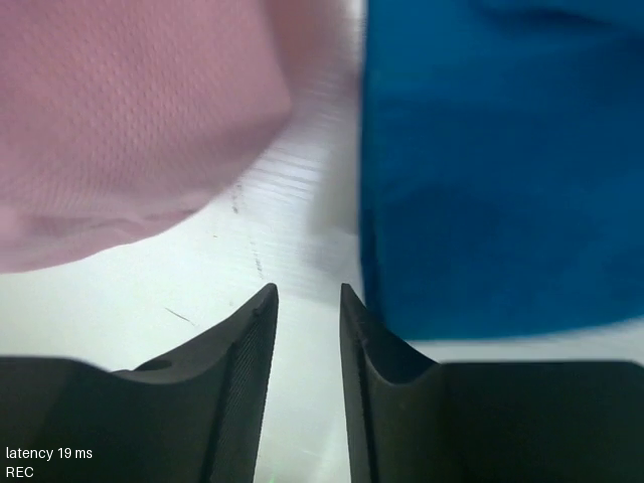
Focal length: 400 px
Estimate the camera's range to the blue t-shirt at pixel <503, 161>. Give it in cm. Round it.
~12 centimeters
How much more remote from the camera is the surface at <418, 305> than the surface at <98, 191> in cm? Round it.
~9 centimeters
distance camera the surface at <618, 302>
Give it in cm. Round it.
~14 centimeters
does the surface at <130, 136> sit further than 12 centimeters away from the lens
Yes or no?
no
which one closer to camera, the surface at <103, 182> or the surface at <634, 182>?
the surface at <103, 182>
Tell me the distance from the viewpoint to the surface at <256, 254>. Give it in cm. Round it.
~18 centimeters
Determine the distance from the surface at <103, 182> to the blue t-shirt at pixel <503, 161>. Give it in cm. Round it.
~11 centimeters
